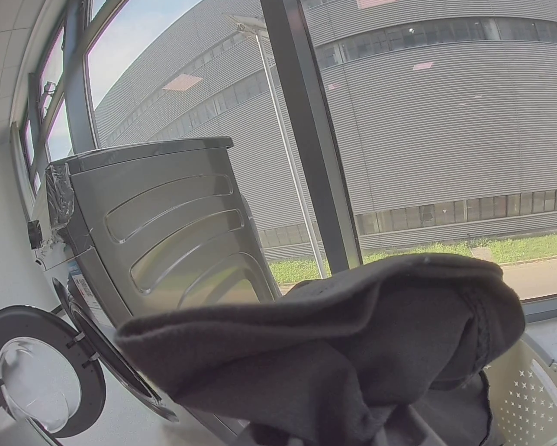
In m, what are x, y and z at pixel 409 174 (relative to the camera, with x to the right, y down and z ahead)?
(0.362, -0.146, 0.561)

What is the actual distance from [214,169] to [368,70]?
480 mm

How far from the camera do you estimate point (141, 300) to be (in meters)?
0.299

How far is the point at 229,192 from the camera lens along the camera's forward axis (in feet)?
1.698

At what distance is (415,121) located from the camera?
1.655 ft

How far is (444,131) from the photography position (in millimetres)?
474

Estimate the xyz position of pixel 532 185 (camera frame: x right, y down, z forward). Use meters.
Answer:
(0.711, -0.133, 0.382)

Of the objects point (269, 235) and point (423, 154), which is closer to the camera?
point (423, 154)

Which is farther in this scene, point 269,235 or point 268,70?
point 269,235

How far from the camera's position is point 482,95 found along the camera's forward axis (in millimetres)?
393

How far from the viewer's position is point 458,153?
0.473 metres

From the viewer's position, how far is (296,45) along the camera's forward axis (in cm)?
50.5

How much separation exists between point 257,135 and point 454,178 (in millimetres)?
629

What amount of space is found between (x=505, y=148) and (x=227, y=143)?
0.730m

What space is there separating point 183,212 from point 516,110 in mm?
839

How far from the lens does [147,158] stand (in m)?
0.347

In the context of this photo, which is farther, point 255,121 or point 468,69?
point 255,121
